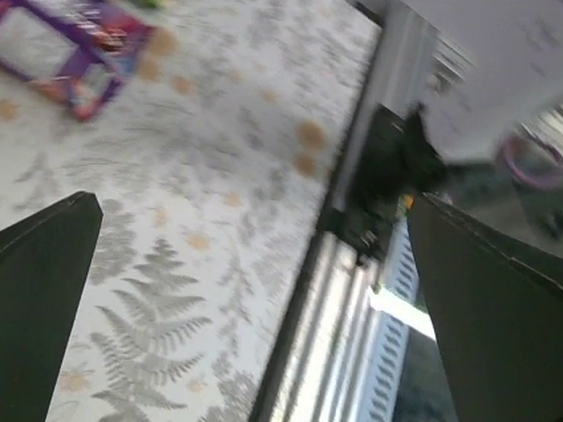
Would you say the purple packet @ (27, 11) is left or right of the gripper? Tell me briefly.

Going by the photo, left.

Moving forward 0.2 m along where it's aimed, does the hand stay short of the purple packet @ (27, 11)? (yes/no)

yes

